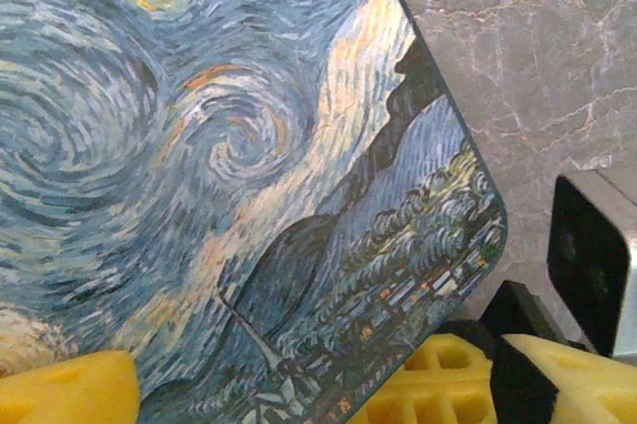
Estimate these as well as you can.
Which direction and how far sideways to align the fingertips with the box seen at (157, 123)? Approximately 2.8 centimetres to the left.
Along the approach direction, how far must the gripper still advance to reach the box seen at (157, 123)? 1.8 centimetres in the pointing direction.
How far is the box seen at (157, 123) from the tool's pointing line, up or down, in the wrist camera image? I'd say 4.0 centimetres up.
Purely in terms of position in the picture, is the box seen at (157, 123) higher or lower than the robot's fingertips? The box seen at (157, 123) is higher in the picture.
